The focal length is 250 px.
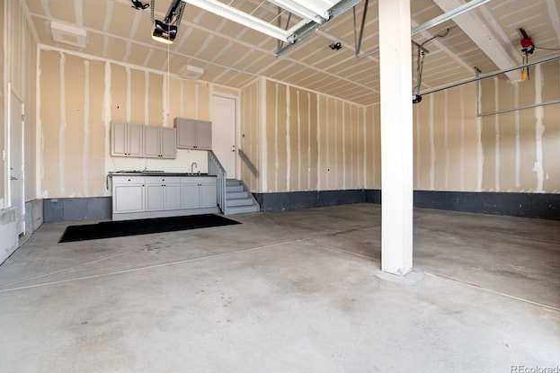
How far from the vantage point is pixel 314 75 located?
6.82 metres

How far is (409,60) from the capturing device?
2.51 meters

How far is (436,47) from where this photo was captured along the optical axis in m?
5.22

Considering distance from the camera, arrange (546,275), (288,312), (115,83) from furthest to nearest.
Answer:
(115,83) > (546,275) > (288,312)

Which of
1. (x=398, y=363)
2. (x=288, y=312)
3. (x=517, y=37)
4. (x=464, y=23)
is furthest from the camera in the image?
(x=517, y=37)

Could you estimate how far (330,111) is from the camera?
8585 mm

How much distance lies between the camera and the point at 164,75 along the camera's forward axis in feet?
21.2

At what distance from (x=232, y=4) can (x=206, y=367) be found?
4.77 m

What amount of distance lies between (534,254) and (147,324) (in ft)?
13.8

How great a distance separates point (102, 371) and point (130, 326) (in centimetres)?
38

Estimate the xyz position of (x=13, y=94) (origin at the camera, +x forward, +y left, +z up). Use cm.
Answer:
(353, 376, 129)

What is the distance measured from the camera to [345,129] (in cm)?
903

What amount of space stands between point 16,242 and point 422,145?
9.40 meters

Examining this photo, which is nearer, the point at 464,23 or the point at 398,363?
the point at 398,363

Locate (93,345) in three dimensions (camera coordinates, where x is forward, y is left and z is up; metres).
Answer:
(1.40, 1.03, -0.88)

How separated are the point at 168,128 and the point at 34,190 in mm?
2889

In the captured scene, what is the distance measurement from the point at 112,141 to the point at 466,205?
922 centimetres

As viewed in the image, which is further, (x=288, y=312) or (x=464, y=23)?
(x=464, y=23)

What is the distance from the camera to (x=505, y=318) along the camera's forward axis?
1.67 metres

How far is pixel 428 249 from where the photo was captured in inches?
131

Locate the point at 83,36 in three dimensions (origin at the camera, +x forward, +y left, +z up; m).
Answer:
(4.69, 3.69, 2.81)

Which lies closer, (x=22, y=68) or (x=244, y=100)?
(x=22, y=68)

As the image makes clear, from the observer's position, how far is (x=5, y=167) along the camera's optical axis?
3147mm
